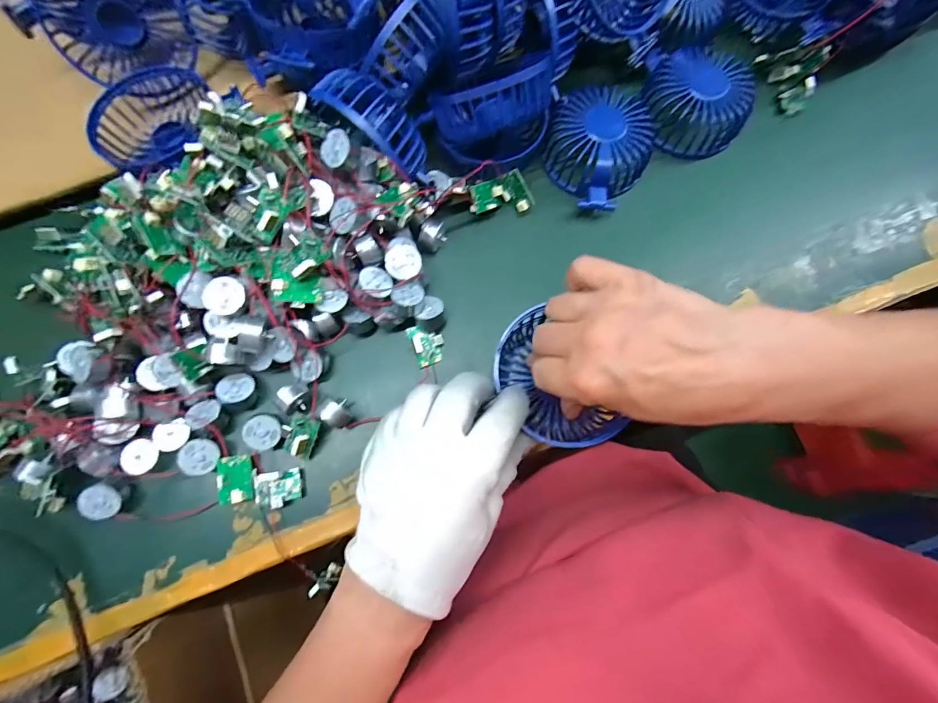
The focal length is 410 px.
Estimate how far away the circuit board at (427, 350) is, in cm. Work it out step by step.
Opposite edges: (415, 326), (431, 367)
Actual size ≈ 3.2 cm
Apparent size = √((431 − 415)² + (367 − 326)²) = 44 px
Depth = focal length × actual size / apparent size = 410 × 3.2 / 44 = 29.8 cm
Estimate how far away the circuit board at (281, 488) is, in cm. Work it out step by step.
Opposite edges: (253, 487), (304, 487)
Actual size ≈ 3.4 cm
Apparent size = 304 − 253 = 51 px
Depth = focal length × actual size / apparent size = 410 × 3.4 / 51 = 27.3 cm
